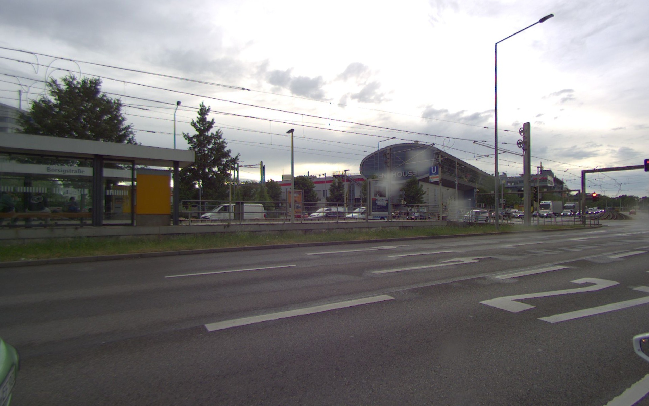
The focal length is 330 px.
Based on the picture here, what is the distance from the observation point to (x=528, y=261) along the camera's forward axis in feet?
29.0

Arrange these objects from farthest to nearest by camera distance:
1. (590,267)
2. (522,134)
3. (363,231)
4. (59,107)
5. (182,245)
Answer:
(59,107)
(522,134)
(363,231)
(182,245)
(590,267)

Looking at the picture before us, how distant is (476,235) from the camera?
51.8 feet

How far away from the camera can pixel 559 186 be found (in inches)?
2634

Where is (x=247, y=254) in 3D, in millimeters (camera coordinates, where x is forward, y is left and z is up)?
(9526, 2287, -1349)

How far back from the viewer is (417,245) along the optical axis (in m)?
12.0

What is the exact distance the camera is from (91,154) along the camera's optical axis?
11.4m

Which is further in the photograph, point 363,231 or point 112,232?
point 363,231

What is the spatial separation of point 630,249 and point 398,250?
8.03 metres

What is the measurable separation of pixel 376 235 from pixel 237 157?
2716 cm

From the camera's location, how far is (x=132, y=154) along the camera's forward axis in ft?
37.2

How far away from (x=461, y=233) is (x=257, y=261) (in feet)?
39.0

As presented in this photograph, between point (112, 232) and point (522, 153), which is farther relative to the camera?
point (522, 153)

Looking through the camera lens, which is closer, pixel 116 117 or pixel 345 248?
pixel 345 248

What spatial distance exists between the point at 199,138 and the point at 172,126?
9.10 feet

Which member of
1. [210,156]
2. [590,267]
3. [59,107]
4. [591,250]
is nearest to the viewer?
[590,267]

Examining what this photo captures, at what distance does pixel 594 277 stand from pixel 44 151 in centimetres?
1564

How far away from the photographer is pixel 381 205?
17.6 metres

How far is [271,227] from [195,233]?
312 cm

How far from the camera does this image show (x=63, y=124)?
26.8 m

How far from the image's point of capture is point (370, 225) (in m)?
17.1

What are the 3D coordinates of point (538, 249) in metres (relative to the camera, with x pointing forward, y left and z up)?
(11.19, -7.13, -1.42)

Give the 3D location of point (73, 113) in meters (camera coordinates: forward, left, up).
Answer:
(27.30, 20.83, 7.23)
